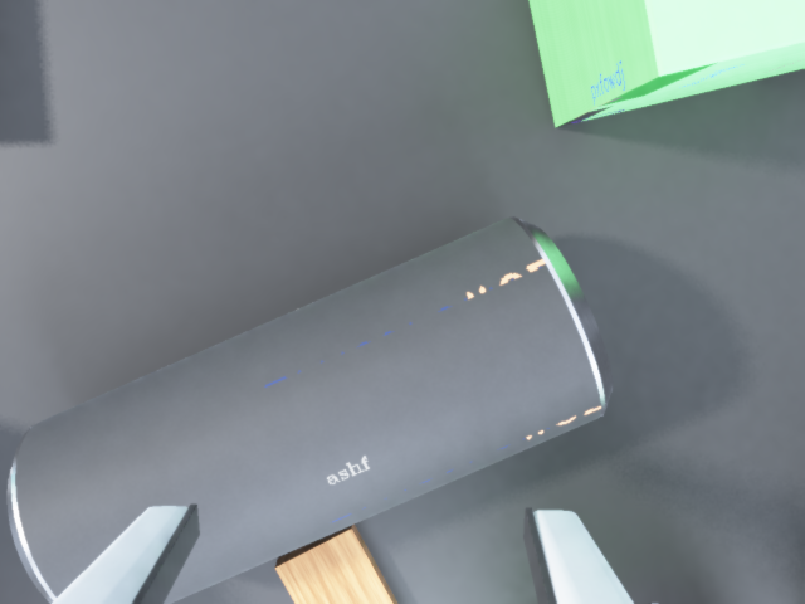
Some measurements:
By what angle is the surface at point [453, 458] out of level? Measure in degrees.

~36°.

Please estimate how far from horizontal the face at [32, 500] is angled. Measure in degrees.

~31°.

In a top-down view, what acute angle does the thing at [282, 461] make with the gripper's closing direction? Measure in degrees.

~23°.

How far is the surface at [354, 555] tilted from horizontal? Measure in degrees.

~0°.

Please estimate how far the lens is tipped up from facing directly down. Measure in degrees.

~7°.

